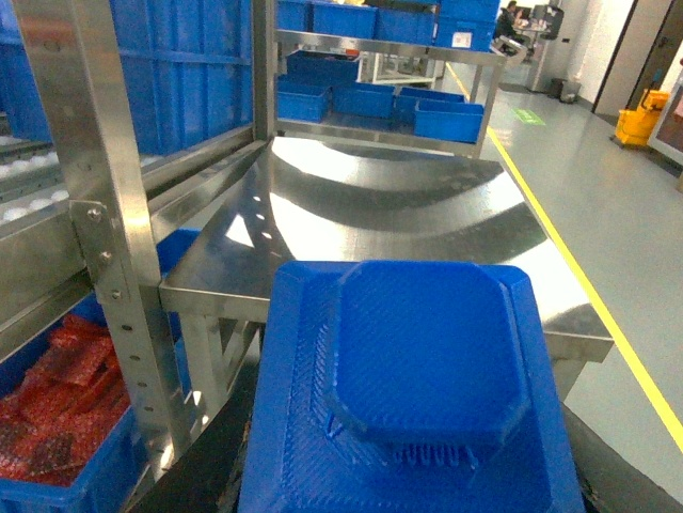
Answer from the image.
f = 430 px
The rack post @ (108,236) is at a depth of 42.7cm.
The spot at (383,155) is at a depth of 98.2cm.
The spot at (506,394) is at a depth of 6.3cm.
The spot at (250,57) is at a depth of 96.0cm.
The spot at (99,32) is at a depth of 34.5cm.
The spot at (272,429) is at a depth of 6.2cm.
